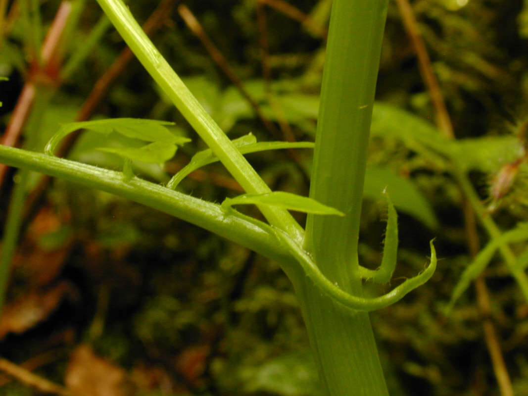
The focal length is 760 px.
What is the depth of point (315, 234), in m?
0.12
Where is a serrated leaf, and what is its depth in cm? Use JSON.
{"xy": [242, 147], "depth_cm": 12.1}
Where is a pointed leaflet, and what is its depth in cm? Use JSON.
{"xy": [121, 128], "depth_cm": 11.5}
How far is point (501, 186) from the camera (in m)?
0.17
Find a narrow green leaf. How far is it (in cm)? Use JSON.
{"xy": [283, 203], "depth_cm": 10.6}
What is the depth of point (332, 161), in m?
0.11
